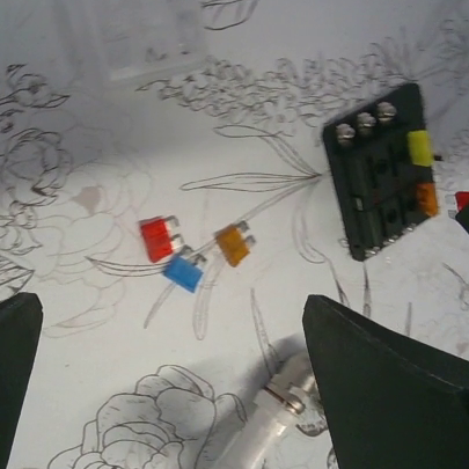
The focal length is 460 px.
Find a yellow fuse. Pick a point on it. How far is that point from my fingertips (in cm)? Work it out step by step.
Where the fingertips would meet: at (157, 302), depth ≈ 15.0 cm
Yellow fuse: at (419, 141), depth ≈ 23.8 cm
Ahead = object depth - fingertip depth = 23.8 - 15.0 = 8.8 cm
Right of the fingertips ≈ 13.5 cm
Down from the fingertips ≈ -7.4 cm
Distance = √(ahead² + right² + down²) = √(8.8² + 13.5² + (-7.4)²) = 17.7 cm
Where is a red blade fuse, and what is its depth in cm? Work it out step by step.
Pixel: (156, 229)
Edge pixels: (157, 218), (166, 256)
Size in the image = √((166 - 157)² + (256 - 218)²) = 39 px
Real size ≈ 1.9 cm
Depth = focal length · real size / size in the image = 460 · 1.9 / 39 = 22.4 cm
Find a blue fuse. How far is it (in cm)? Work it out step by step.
Pixel: (182, 270)
Edge pixels: (171, 259), (201, 277)
Size in the image = √((201 - 171)² + (277 - 259)²) = 35 px
Real size ≈ 1.9 cm
Depth = focal length · real size / size in the image = 460 · 1.9 / 35 = 25.0 cm
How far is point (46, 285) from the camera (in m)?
0.206
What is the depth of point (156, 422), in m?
0.249
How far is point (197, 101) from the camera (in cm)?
21.3
